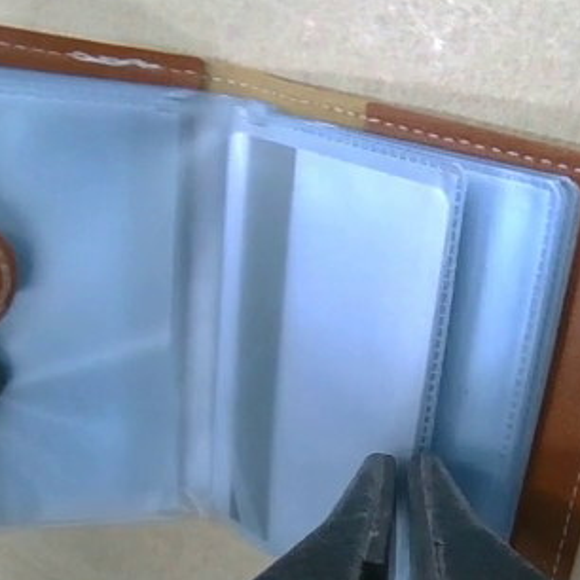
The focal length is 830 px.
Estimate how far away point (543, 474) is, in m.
0.150
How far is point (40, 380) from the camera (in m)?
0.168
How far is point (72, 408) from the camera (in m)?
0.173
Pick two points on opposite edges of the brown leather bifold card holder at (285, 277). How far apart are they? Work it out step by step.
Actual span ≈ 9.8 cm
Edges: (187, 514), (257, 72)
Span in pixels = √((257 - 187)² + (514 - 72)²) = 448 px
